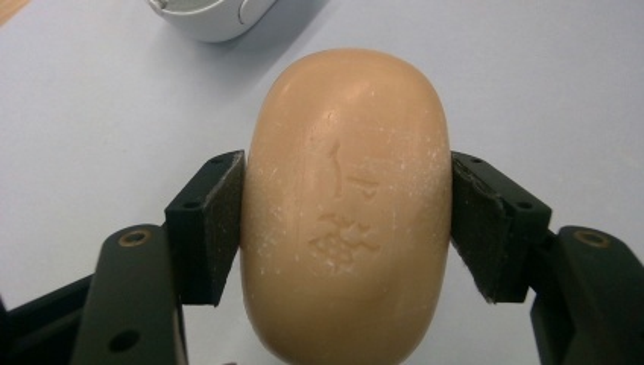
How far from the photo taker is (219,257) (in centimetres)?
8.2

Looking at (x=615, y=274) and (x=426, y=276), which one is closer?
(x=615, y=274)

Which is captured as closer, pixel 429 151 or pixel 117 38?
pixel 429 151

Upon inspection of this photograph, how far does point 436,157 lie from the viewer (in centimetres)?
9.0

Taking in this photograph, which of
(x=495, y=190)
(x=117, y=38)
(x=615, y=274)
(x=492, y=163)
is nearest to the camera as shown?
(x=615, y=274)

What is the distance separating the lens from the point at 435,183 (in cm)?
8.8

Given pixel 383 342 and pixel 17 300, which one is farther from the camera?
pixel 17 300

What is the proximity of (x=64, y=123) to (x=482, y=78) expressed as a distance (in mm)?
289

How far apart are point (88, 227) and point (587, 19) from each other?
0.357 m

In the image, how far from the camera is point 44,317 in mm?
65

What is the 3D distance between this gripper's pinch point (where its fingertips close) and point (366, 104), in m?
0.027

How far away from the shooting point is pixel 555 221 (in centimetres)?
19.0

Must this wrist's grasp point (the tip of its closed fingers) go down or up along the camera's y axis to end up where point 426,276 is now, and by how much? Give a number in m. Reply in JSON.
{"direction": "down", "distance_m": 0.029}

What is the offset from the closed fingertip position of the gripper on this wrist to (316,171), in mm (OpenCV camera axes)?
(-6, 2, -25)

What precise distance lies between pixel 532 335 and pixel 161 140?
25.2 centimetres

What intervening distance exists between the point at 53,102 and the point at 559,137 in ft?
1.128

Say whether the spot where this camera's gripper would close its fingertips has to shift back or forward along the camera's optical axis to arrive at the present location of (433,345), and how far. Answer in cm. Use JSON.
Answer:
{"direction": "forward", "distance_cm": 7.1}

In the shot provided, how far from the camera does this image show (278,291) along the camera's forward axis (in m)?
0.082

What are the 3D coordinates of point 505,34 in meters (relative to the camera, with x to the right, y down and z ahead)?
(0.124, -0.101, 0.222)

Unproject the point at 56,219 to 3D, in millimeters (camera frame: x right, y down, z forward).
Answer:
(-173, 24, 213)

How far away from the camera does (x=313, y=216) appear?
0.081 meters

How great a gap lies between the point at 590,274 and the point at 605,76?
8.57 inches

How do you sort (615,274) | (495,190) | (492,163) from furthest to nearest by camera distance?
(492,163), (495,190), (615,274)

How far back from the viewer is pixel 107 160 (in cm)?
22.2

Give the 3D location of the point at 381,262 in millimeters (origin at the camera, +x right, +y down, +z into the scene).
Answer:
(15, 19, 81)

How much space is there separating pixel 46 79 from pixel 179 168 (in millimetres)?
131

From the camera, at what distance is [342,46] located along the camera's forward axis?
0.750 feet
